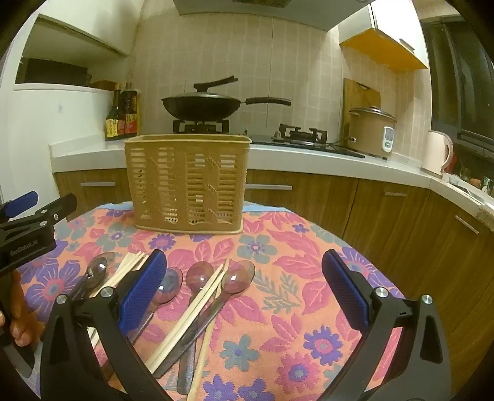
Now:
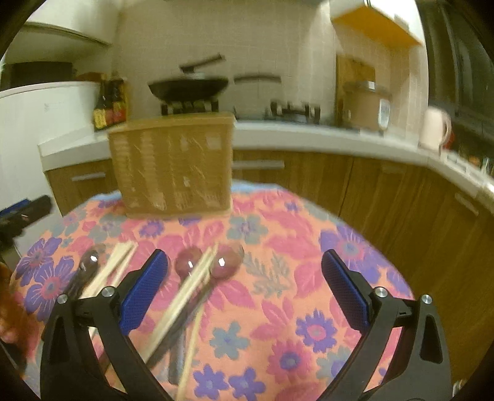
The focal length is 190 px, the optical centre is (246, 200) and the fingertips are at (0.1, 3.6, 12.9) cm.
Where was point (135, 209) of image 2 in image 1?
[145, 221]
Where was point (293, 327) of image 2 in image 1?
[301, 341]
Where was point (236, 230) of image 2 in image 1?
[246, 248]
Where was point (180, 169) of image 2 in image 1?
[193, 185]
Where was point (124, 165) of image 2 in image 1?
[138, 176]
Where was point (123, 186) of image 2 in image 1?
[136, 197]
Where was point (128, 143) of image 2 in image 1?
[144, 155]
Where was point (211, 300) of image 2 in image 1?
[222, 314]
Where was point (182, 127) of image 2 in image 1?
[198, 144]
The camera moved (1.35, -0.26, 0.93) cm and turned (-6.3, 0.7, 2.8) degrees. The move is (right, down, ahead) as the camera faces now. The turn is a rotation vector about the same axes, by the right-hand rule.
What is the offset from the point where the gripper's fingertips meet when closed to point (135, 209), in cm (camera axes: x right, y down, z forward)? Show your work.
Match in image 1: (145, 221)
Lens distortion: too large to triangulate
Depth by eye ≈ 26.9 cm
Right of the camera ≈ -17.9 cm
Down from the camera ≈ 1.4 cm
From the fingertips = (right, down, depth) − fingertips = (-17.9, 1.4, 26.9) − (0.1, 3.6, 12.9) = (-18.0, -2.2, 14.0) cm
If I closed now, would that point be between the fingertips? no
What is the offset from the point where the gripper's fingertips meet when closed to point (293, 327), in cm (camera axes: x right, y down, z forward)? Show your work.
Match in image 1: (301, 341)
Lens distortion: too large to triangulate
Depth by eye ≈ 14.5 cm
Right of the camera ≈ 4.4 cm
Down from the camera ≈ 11.8 cm
From the fingertips = (right, down, depth) − fingertips = (4.4, 11.8, 14.5) − (0.1, 3.6, 12.9) = (4.3, 8.2, 1.6) cm
If I closed now, would that point be between the fingertips? no
